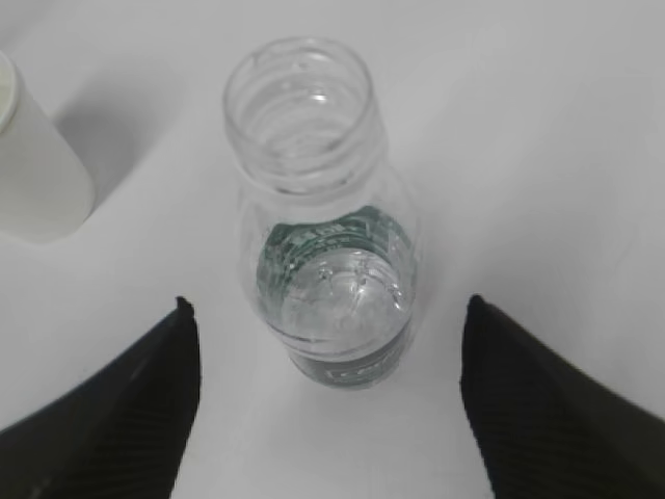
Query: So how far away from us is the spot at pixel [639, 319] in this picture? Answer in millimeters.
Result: 238 mm
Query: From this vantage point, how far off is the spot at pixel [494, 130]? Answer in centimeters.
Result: 29.1 cm
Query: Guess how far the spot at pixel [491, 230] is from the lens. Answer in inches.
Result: 10.4 in
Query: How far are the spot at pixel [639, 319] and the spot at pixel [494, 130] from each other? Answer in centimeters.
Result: 12.2 cm
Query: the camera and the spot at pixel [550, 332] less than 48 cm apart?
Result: yes
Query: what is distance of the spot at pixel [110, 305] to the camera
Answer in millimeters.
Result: 265 mm
